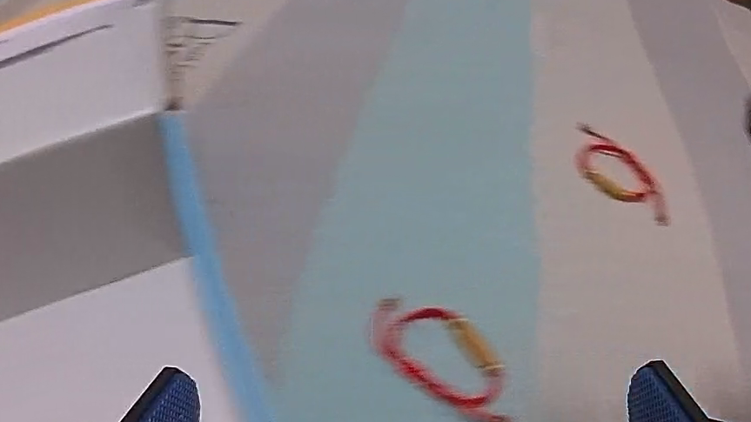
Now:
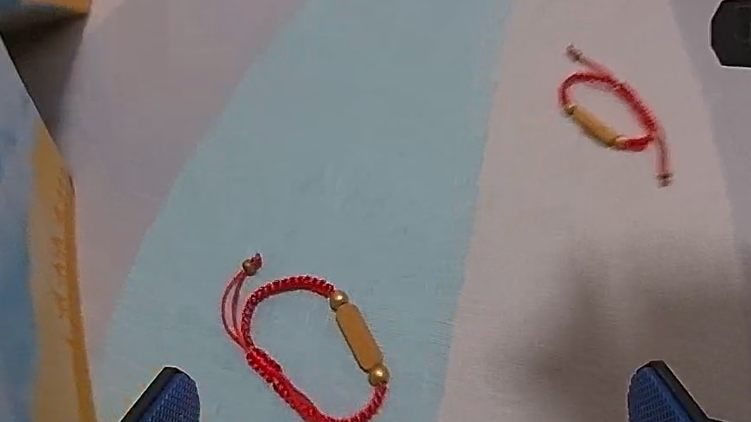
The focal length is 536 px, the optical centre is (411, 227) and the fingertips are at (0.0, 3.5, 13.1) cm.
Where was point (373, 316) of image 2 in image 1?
[488, 329]
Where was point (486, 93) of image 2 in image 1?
[526, 164]
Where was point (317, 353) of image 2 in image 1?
[450, 358]
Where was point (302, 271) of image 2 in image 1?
[430, 305]
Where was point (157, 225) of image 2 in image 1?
[306, 279]
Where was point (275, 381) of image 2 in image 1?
[420, 379]
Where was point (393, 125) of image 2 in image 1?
[468, 193]
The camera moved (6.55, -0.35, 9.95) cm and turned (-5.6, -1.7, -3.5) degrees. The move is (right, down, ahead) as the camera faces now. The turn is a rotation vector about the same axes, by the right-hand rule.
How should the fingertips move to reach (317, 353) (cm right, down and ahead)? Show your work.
Match in image 1: (450, 358)
Lens distortion: small
Corrected for the turn = (450, 358) rotated by (5.6, 1.7, 3.5) degrees = (459, 306)
Disparity in x = 459 - 317 = 142 px
Pixels from centre = 459 - 411 = 48 px
Depth = (focal length · move right - pixels from centre · move ahead) / disparity = (536 · 6.55 - 48 · 9.95) / 142 = (3510.8 - 477.6) / 142 = 3033.2 / 142 = 21.4 cm
Right of the camera ≈ -3.8 cm
Down from the camera ≈ 5.2 cm
Offset = (right, down, depth) - fingertips = (-3.8, 5.2, 21.4) - (0.0, 3.5, 13.1) = (-3.8, 1.7, 8.3) cm
Would the fingertips close on that exact spot? no
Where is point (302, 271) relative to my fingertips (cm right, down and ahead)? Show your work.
Match in image 1: (430, 305)
Lens distortion: small
Corrected for the turn = (430, 305) rotated by (5.6, 1.7, 3.5) degrees = (443, 254)
Disparity in x = 443 - 302 = 141 px
Pixels from centre = 443 - 411 = 32 px
Depth = (focal length · move right - pixels from centre · move ahead) / disparity = (536 · 6.55 - 32 · 9.95) / 141 = (3510.8 - 318.4) / 141 = 3192.4 / 141 = 22.6 cm
Right of the camera = (x - centre x) · depth / focal length = (302 - 411) · 22.6 / 536 = -4.6 cm
Down from the camera = (y - centre y) · depth / focal length = (271 - 227) · 22.6 / 536 = 1.9 cm
Offset = (right, down, depth) - fingertips = (-4.6, 1.9, 22.6) - (0.0, 3.5, 13.1) = (-4.6, -1.6, 9.5) cm
Would the fingertips close on that exact spot? no
